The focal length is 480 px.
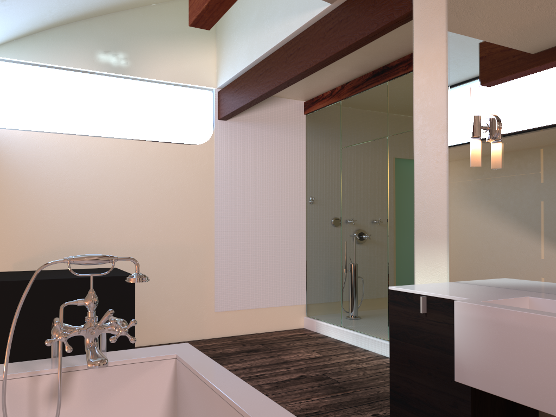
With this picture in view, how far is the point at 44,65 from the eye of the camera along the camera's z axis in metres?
4.17

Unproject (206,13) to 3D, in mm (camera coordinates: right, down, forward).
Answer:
(-320, -951, 2139)

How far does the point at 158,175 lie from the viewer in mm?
4570

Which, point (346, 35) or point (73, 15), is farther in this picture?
point (73, 15)

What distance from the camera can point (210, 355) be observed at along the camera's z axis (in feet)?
13.7

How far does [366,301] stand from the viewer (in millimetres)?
4391

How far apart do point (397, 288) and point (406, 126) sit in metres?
2.33

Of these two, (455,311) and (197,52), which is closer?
(455,311)

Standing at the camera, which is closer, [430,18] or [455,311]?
[455,311]

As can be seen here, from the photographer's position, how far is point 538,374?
4.42ft

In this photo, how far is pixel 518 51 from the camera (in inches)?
74.8

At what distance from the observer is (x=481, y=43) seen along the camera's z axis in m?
2.05

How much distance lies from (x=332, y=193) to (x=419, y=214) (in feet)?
8.29

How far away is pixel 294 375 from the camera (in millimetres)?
3609

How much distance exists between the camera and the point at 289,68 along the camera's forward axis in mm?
3591

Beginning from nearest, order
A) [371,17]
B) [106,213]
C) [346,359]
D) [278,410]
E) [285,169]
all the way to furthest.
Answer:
[278,410]
[371,17]
[346,359]
[106,213]
[285,169]

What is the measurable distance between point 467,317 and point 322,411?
1.62 m

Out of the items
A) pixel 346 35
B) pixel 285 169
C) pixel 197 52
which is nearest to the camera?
pixel 346 35

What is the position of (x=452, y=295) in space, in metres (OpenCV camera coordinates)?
(0.62, 0.24, 1.72)

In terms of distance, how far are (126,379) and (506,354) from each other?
1202mm

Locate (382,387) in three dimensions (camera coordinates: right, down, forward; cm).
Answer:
(72, 111, 334)

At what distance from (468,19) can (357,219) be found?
2.53 m

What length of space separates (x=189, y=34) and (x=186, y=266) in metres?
2.30
